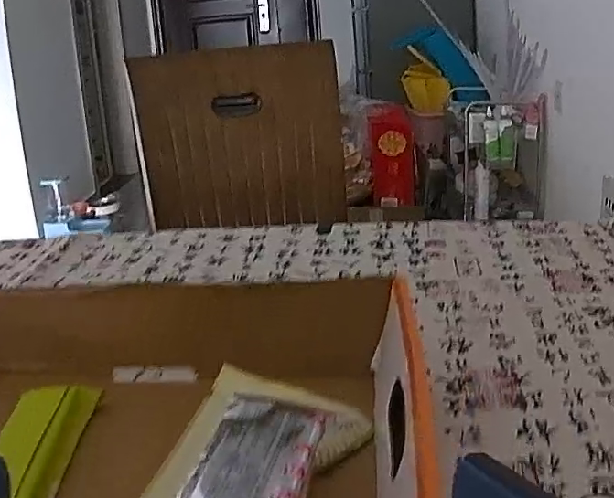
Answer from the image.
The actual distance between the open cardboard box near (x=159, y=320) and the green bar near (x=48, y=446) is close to 0.12m.
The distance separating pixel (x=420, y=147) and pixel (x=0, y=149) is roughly 1.79m.
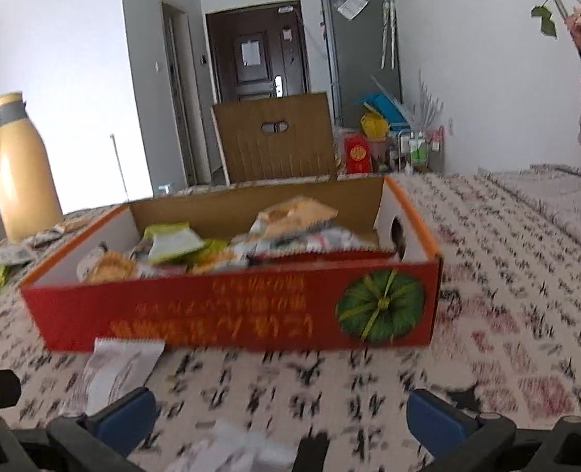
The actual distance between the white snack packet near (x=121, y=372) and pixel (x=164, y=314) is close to 0.05m.
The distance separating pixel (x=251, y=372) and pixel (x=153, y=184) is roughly 2.85m.
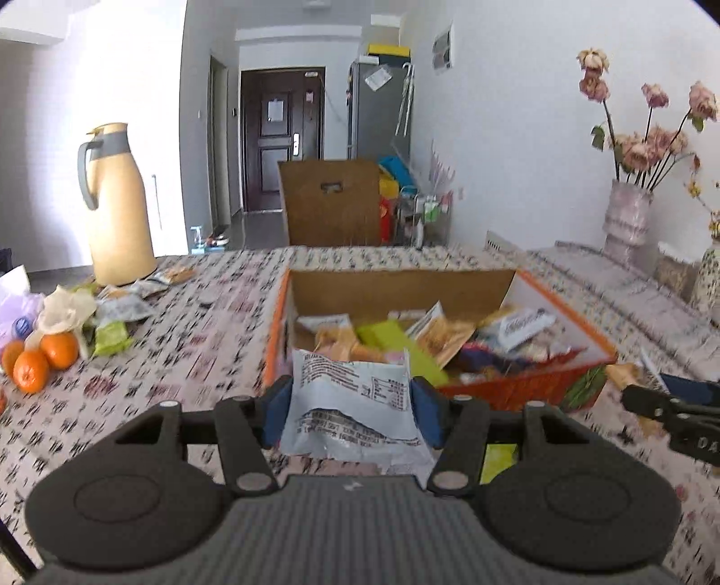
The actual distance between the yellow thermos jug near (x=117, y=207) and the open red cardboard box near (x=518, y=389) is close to 0.65m.
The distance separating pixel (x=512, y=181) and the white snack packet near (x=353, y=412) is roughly 1.54m.
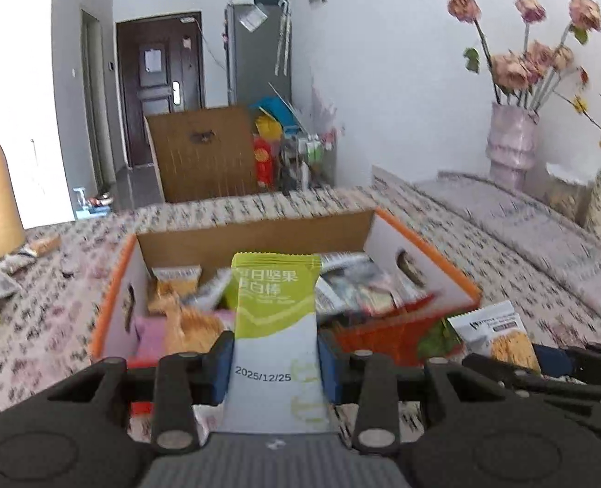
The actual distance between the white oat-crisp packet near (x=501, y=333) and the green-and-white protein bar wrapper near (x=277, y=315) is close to 0.14m.
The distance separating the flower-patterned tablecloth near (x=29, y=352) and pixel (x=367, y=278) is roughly 0.37m.
